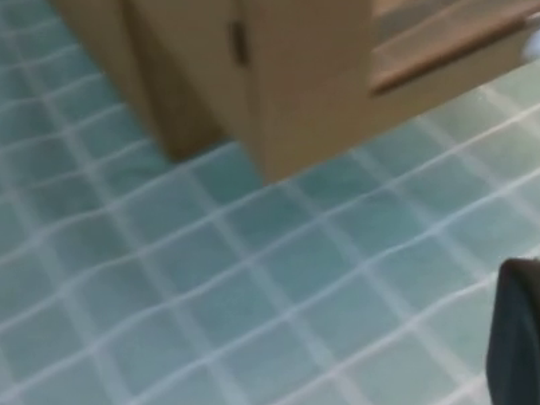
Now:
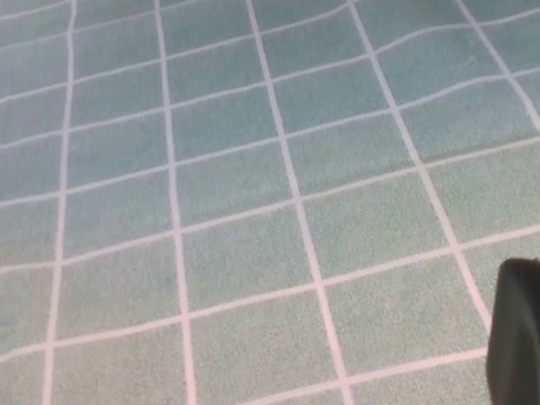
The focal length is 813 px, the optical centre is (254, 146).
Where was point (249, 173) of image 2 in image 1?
out of view
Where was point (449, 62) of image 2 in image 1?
[157, 348]
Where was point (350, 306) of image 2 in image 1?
out of view
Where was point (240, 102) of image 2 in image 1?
out of view
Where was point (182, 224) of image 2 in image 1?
out of view
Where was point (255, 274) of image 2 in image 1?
out of view
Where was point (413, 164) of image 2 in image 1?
out of view
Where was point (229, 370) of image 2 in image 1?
out of view
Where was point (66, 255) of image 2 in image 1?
out of view
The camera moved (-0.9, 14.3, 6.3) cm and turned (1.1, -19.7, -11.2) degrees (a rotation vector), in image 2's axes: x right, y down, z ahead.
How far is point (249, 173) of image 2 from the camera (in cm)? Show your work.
In image 1: out of view, so can't triangulate
Depth by eye ~ 31.0 cm
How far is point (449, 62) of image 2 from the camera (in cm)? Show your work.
In image 1: (157, 348)
Lens distortion: small
Corrected for the turn = (157, 348) rotated by (-1.1, 19.7, 11.2) degrees = (398, 371)
Shift in y = 371 - 62 = 309 px
Pixels from centre = 371 - 146 = 225 px
Depth = (focal length * move down - pixels from centre * move ahead) / shift = (813 * 14.3 - 225 * 6.3) / 309 = (11625.9 - 1417.5) / 309 = 10208.4 / 309 = 33.0 cm
